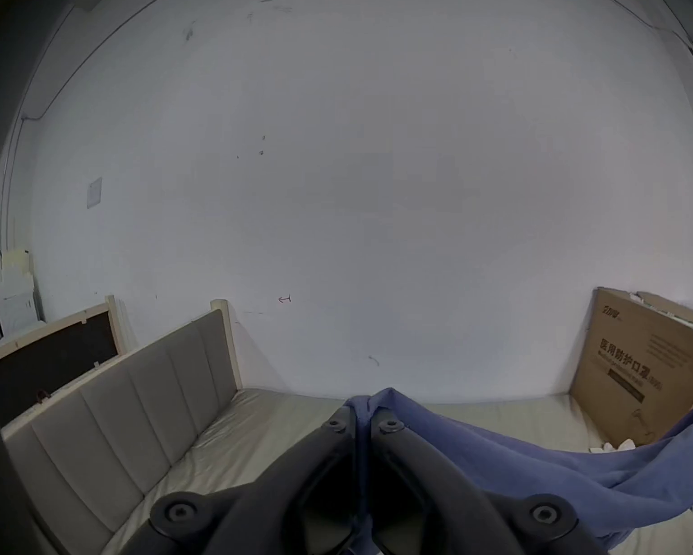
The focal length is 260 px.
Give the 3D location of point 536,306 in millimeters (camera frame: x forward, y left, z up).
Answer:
(768, -700, -95)

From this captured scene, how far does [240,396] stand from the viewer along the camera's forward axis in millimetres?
929

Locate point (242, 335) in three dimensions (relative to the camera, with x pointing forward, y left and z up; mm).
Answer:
(987, 433, -233)

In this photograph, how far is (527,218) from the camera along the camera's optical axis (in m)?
0.728

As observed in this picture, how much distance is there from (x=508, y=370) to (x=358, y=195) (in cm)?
86.0

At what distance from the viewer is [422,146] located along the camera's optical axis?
758 millimetres

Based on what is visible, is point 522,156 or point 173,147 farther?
point 173,147

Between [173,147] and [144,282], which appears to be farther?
[144,282]

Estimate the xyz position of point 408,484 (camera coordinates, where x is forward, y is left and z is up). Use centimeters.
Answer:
(5.6, -1.7, -6.0)

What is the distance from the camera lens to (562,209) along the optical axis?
690 millimetres

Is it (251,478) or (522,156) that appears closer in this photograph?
(251,478)

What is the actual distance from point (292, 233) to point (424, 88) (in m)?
0.701

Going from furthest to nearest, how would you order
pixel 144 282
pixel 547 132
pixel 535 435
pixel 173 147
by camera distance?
pixel 144 282, pixel 173 147, pixel 547 132, pixel 535 435

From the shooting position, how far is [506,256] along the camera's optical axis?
2.510 ft

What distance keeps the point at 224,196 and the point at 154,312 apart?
2.344ft

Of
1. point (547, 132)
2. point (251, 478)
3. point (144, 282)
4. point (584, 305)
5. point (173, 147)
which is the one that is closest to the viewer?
point (251, 478)

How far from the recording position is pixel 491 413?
0.758m

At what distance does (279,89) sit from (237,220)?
21.17 inches

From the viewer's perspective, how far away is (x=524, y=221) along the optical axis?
0.732m

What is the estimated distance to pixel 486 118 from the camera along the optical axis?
2.275 ft

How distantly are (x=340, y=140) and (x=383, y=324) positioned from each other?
0.655 metres

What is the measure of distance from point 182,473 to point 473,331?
3.514ft

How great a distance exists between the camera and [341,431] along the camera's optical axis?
0.266 feet
